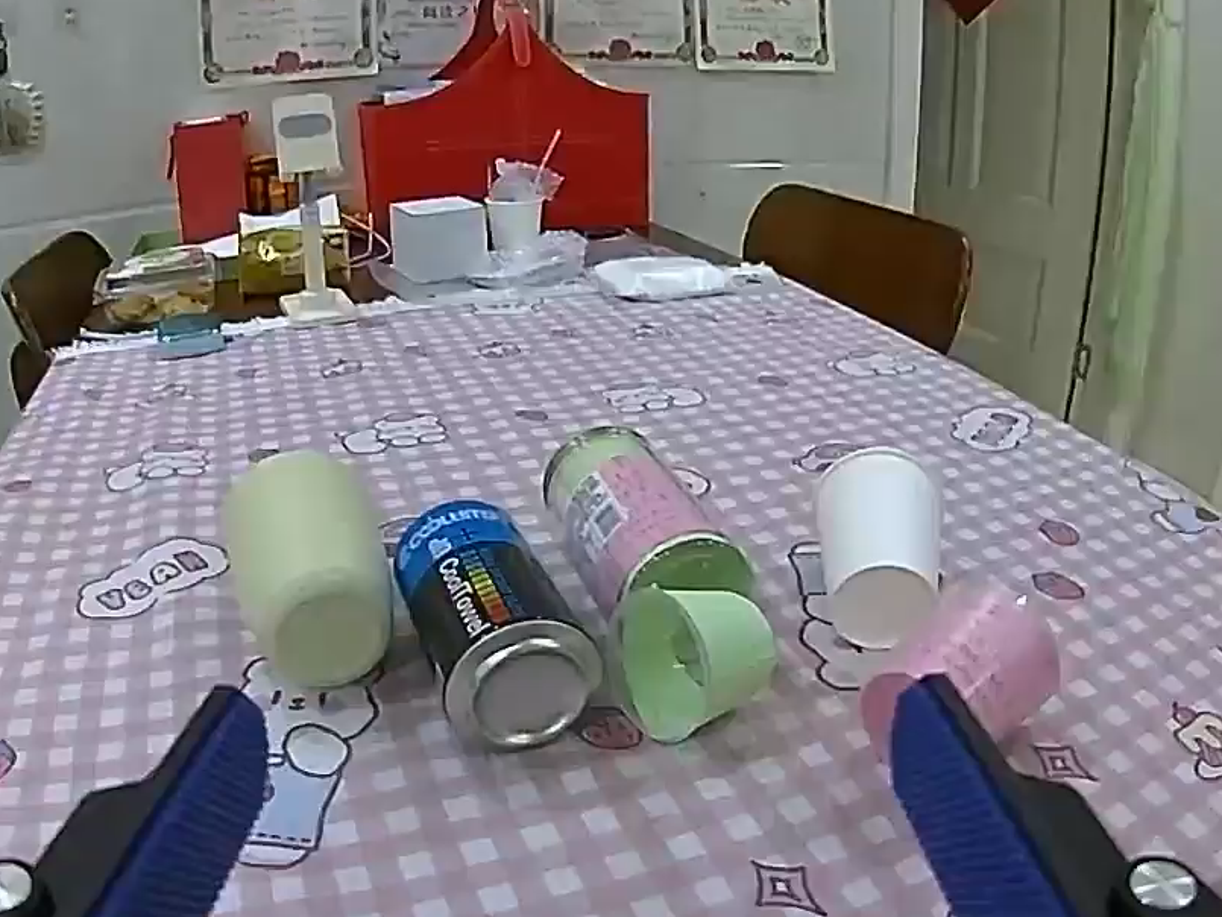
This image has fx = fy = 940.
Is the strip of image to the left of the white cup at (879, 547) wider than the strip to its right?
yes
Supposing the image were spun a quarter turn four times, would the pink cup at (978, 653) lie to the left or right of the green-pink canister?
right
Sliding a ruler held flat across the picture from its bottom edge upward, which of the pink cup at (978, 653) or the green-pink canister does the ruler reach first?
the pink cup
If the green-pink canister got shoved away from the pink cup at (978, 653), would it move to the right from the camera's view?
no
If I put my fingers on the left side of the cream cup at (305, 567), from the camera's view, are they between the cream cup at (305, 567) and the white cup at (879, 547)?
no
